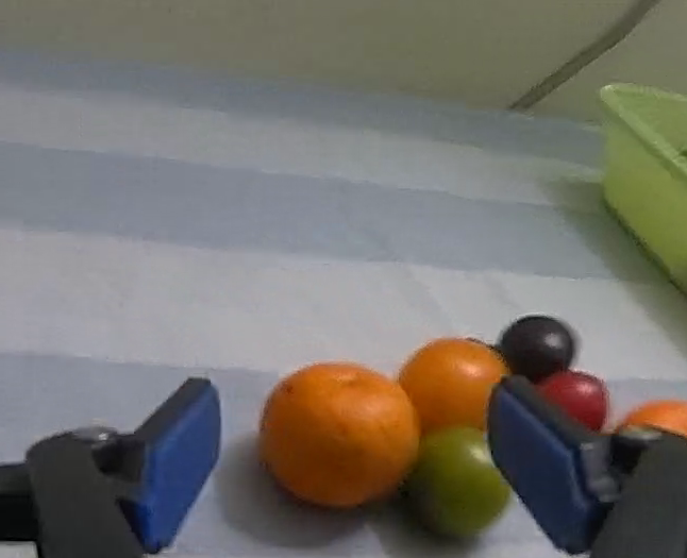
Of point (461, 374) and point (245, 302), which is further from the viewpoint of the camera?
point (245, 302)

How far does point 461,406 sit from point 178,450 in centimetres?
10.9

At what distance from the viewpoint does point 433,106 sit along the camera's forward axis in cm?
44.8

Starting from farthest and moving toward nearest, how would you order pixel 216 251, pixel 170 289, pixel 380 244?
pixel 380 244, pixel 216 251, pixel 170 289

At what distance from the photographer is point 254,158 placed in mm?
329

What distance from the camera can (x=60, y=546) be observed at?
7.6cm

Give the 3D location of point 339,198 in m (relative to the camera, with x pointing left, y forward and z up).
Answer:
(0.002, 0.318, 0.032)

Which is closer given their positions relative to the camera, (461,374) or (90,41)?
(461,374)

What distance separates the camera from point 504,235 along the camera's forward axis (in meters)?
0.327

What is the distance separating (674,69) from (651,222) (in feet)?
0.718

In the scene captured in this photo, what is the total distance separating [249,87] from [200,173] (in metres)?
0.108

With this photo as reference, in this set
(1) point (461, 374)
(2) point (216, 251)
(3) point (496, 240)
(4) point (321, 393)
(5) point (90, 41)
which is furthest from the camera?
(5) point (90, 41)

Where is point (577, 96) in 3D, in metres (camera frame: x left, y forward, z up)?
(-0.155, 0.497, 0.119)

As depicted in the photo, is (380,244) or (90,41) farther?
(90,41)

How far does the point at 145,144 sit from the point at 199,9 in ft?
0.393

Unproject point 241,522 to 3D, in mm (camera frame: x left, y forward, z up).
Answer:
(24, 180, -58)

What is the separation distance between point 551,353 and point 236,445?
98 millimetres

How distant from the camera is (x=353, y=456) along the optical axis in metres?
0.176

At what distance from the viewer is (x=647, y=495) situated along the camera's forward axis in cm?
8.6

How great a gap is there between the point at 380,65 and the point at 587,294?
8.20 inches

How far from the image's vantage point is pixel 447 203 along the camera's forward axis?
0.340 meters

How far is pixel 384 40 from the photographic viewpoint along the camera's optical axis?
17.24 inches

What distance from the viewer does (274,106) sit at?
15.15 inches
